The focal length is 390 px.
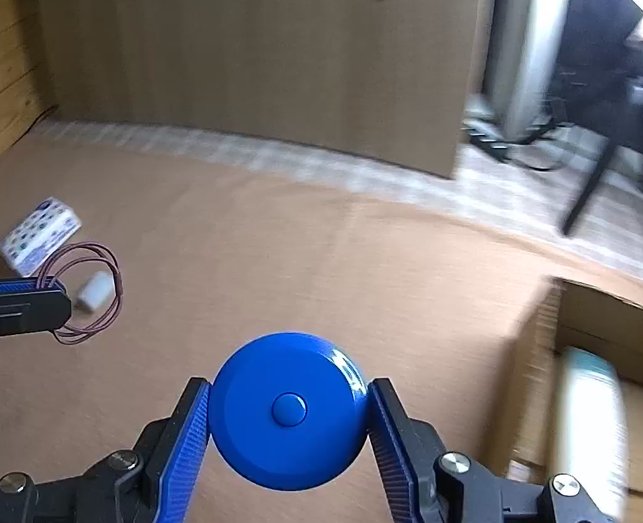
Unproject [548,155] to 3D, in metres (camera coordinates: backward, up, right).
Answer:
(-0.363, 0.119, 0.252)

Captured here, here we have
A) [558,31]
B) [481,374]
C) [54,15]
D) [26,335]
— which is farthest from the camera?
[54,15]

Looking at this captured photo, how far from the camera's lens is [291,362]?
0.114m

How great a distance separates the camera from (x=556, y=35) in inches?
11.22

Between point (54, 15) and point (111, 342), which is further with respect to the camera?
point (54, 15)

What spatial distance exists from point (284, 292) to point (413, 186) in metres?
0.157

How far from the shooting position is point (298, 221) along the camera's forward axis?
0.307 meters

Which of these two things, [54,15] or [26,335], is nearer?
[26,335]

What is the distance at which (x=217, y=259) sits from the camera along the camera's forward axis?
11.25 inches

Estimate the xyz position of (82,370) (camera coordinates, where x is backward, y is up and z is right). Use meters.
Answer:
(-0.227, -0.075, -0.168)

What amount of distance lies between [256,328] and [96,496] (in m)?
0.192

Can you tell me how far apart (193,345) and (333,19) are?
281 mm

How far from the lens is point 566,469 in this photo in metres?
0.147

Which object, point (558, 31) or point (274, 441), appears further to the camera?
point (558, 31)

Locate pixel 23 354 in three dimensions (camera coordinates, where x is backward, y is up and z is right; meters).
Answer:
(-0.233, -0.071, -0.235)

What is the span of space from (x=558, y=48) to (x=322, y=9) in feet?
0.785

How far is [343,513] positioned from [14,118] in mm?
679

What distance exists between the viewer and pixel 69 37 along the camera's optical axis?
1.217 feet

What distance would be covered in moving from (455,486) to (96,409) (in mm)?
232

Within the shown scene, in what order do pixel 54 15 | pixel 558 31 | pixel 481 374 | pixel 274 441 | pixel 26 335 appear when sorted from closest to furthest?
pixel 274 441
pixel 481 374
pixel 26 335
pixel 558 31
pixel 54 15

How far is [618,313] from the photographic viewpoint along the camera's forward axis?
0.183 m

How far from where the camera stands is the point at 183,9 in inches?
12.32

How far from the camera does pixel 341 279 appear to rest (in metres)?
0.271
